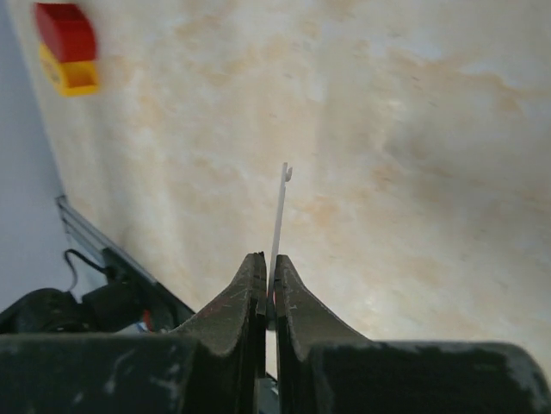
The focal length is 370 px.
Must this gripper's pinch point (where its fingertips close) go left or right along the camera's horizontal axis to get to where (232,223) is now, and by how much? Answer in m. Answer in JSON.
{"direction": "left", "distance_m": 0.031}

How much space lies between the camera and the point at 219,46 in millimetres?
227

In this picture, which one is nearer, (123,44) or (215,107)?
(215,107)

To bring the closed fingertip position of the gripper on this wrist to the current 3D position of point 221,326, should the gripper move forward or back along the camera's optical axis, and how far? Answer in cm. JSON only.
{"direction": "back", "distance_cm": 7.1}

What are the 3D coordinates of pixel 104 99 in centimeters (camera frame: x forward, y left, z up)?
(38.1, 17.4, 10.9)

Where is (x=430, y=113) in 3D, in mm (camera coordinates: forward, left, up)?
(149, -63, 38)

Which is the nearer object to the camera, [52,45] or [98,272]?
[52,45]

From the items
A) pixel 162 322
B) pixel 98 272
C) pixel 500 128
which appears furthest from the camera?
pixel 98 272

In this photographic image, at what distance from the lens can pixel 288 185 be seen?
0.737 ft

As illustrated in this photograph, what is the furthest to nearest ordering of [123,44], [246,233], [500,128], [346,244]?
[123,44] > [246,233] > [346,244] > [500,128]

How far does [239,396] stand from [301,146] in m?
0.166

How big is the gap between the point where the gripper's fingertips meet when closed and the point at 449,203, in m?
0.079

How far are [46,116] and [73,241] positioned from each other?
246 millimetres

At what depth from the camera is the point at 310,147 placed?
202 millimetres

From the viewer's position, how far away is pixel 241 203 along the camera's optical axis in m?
0.267

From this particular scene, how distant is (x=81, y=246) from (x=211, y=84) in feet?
1.761

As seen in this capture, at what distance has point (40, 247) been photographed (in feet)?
2.249

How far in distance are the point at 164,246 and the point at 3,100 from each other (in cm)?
41.1

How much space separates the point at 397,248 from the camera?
182 mm

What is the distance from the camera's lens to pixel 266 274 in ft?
0.385

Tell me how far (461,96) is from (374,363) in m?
0.134

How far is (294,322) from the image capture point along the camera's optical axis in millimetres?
81

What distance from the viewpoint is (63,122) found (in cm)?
50.8

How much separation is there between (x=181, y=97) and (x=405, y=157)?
180 mm

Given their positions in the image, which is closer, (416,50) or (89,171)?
(416,50)

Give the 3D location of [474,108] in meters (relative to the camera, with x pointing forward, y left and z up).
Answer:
(0.136, -0.074, 0.037)

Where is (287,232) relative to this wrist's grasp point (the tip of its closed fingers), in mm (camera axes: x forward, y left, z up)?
(92, -9, 5)
